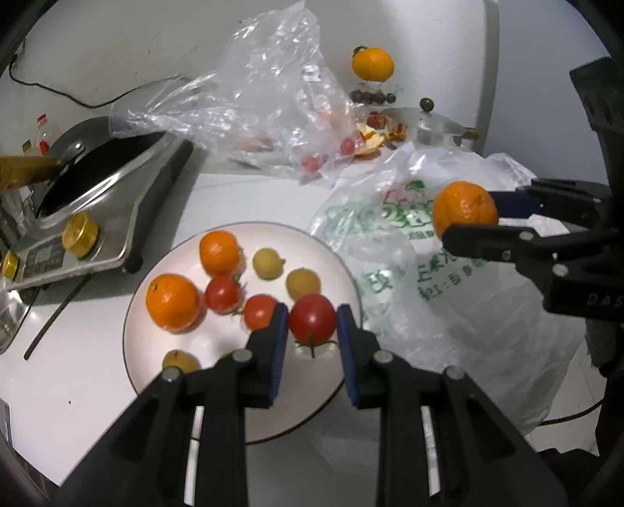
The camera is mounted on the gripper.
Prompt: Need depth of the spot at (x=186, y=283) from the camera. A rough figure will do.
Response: The depth is 0.16 m.

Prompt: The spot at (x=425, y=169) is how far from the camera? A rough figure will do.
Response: The depth is 0.22 m.

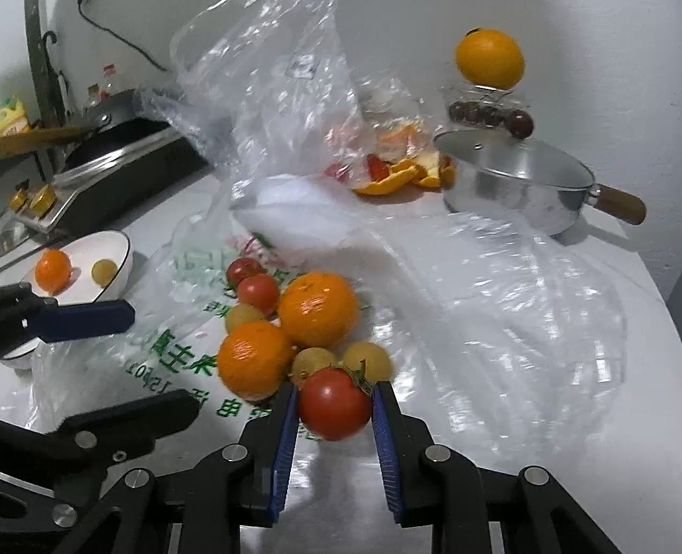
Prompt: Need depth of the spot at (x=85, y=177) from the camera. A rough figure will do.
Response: The depth is 0.32 m.

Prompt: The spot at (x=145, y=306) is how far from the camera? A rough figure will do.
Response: The depth is 0.23 m.

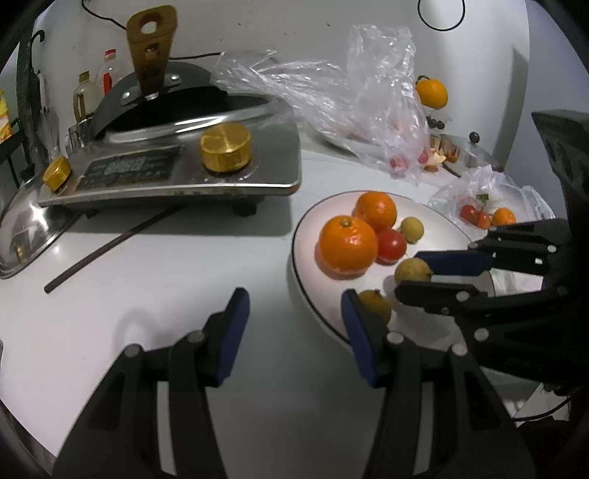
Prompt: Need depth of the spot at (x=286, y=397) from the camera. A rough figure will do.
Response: The depth is 0.11 m.

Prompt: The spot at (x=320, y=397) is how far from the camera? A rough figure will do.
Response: The depth is 0.11 m.

